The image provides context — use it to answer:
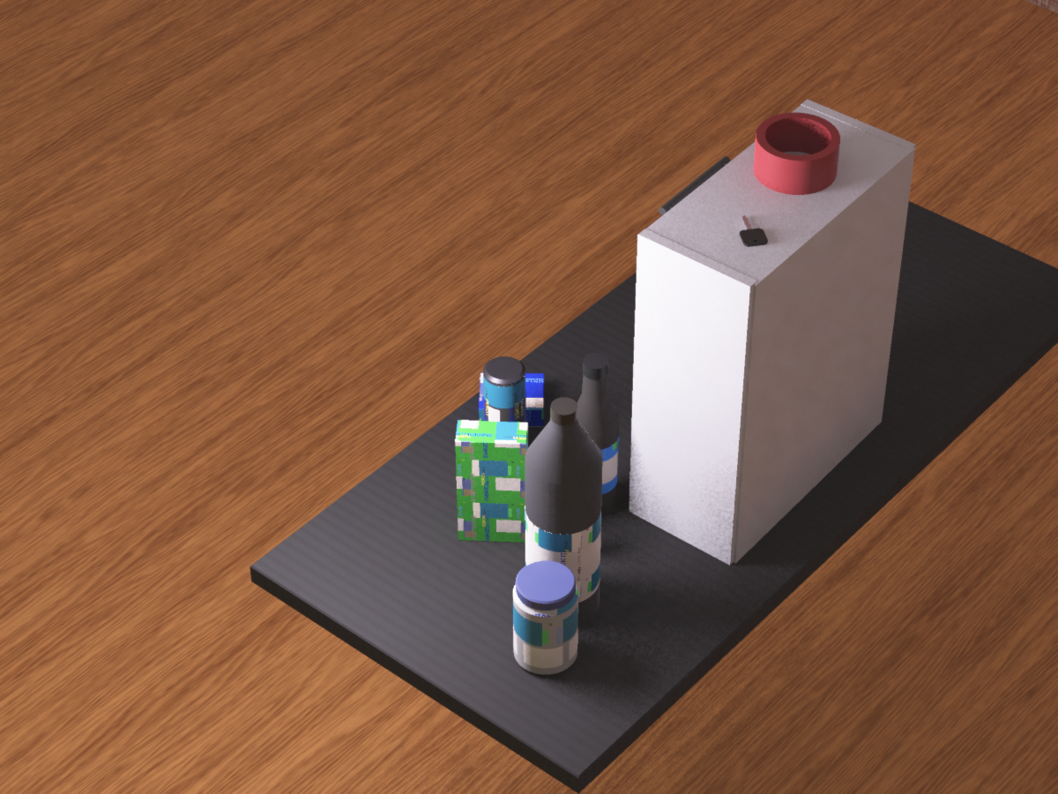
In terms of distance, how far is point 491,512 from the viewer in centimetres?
293.7

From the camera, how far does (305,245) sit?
491.3 centimetres

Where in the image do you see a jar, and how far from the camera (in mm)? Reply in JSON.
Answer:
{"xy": [545, 617], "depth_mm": 2734}

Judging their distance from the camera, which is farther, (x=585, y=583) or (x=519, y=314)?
(x=519, y=314)

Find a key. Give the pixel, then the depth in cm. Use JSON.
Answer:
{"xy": [752, 235], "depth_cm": 272.1}

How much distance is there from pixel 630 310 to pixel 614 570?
501mm

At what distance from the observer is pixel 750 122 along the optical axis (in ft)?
17.191

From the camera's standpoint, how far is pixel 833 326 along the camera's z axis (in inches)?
113.35

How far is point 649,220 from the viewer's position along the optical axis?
4.974 metres

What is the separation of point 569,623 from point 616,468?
0.280 m

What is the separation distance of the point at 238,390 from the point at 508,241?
0.686 m

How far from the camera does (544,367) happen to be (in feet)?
10.562

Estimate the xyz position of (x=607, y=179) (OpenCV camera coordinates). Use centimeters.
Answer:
(16.6, -45.7, 508.2)

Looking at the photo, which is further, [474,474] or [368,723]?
[368,723]

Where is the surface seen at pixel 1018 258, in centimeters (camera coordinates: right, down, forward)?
(68.8, -19.5, 339.5)

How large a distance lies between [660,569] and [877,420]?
0.390 m

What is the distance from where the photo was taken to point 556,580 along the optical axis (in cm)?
274.7

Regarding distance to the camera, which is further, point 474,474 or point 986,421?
point 986,421

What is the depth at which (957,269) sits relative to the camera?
3376 millimetres
